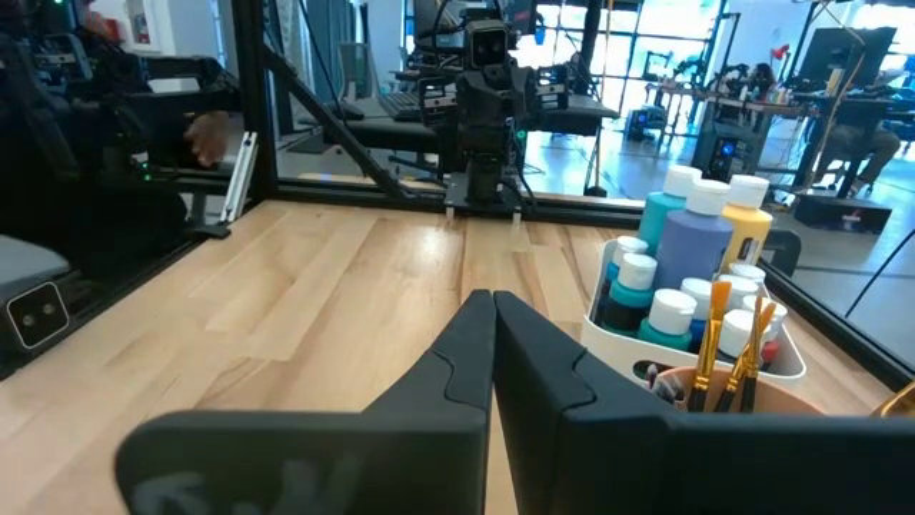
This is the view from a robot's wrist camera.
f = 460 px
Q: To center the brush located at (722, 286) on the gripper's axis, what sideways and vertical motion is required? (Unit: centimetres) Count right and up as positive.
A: 10, -2
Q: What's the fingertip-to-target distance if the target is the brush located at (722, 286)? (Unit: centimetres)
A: 13
